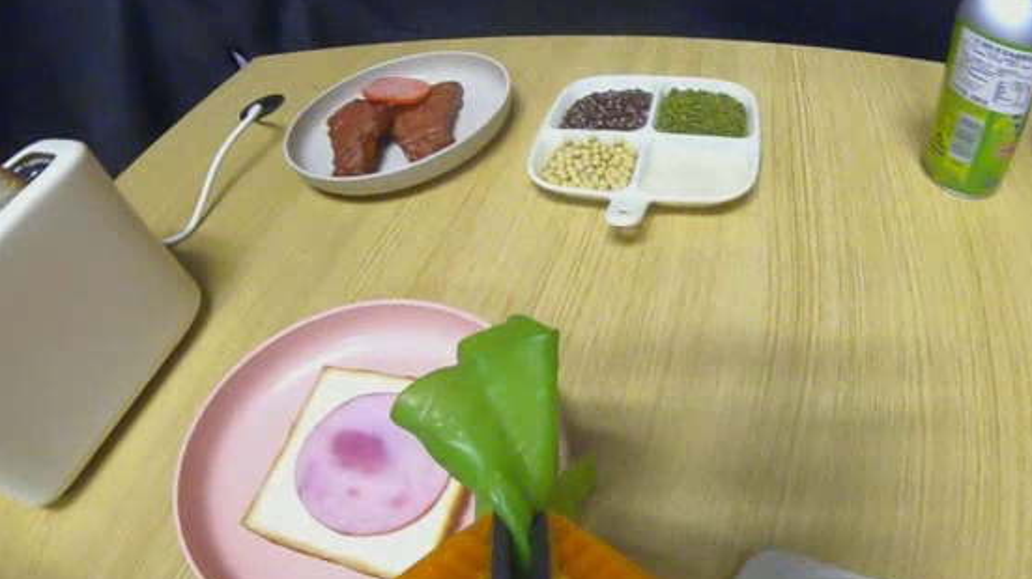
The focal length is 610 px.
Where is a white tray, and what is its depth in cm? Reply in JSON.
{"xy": [694, 174], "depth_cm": 40.1}
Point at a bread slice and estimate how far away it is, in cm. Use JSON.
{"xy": [277, 514], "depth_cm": 25.3}
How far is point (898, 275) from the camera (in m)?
0.32
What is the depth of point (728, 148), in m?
0.41
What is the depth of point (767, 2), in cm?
60.0
